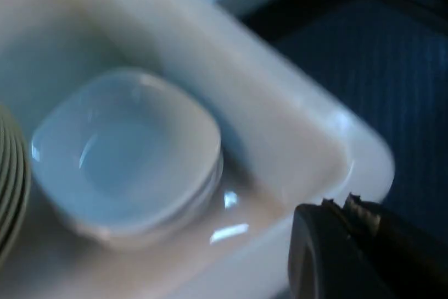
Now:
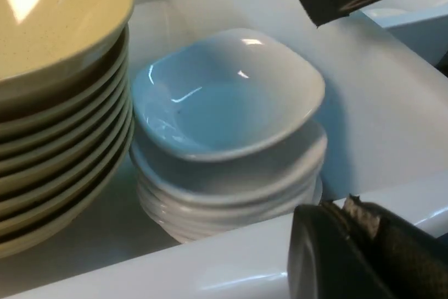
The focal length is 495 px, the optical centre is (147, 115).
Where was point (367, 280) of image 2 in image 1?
on the gripper
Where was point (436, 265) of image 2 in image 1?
on the gripper
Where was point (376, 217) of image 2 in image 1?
on the gripper
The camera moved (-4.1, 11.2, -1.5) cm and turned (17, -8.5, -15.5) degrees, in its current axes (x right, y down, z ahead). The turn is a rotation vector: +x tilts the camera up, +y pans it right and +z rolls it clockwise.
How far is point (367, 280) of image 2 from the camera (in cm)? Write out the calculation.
Same point in image 1: it moves with the camera, so can't triangulate
Estimated depth: about 8.6 cm
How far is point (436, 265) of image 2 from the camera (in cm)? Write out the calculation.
Same point in image 1: it moves with the camera, so can't triangulate
Estimated depth: about 8.9 cm
